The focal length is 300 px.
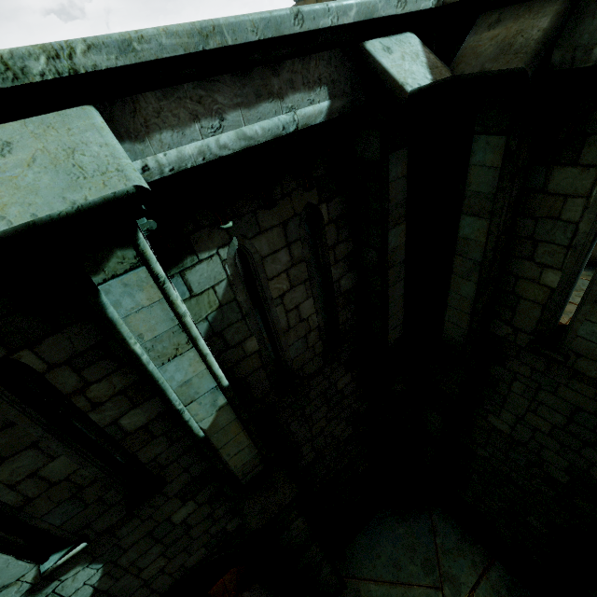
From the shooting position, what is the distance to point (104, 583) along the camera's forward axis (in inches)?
157

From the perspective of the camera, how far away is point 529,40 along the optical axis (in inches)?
97.1

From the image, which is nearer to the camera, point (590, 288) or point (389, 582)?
point (590, 288)

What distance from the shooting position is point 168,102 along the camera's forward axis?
7.02 feet

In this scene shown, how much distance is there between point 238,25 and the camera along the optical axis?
207cm

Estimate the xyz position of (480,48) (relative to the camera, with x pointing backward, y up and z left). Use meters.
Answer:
(-2.74, 2.29, -1.68)

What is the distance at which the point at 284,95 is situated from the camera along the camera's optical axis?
2.62 meters

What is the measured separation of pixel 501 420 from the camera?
5.58 metres

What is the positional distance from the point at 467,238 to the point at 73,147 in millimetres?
4184

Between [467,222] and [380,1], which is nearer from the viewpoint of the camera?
[380,1]

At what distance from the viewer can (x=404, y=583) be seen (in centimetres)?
713

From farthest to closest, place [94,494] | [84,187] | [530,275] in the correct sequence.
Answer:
[530,275] → [94,494] → [84,187]

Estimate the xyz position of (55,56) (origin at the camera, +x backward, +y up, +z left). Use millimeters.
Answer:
(-1632, 1323, 1328)

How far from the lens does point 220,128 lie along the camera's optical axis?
2414 millimetres

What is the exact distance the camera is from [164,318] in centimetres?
253

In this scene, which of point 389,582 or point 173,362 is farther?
point 389,582

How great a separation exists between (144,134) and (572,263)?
464 centimetres

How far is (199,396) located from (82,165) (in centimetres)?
228

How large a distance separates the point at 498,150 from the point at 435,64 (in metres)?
1.11

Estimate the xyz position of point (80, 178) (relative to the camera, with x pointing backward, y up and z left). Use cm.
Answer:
(-164, 66, 119)

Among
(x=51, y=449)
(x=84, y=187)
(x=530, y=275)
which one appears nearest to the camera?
(x=84, y=187)

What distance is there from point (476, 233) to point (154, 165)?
372 centimetres

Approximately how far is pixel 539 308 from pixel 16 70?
5.61 meters
